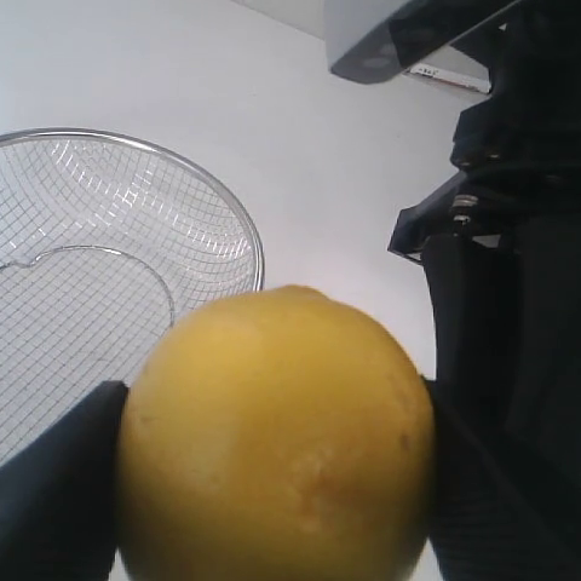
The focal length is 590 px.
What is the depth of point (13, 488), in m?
0.078
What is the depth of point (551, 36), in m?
0.151
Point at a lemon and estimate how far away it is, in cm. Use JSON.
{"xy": [275, 442], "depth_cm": 8.6}
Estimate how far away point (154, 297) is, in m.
0.359
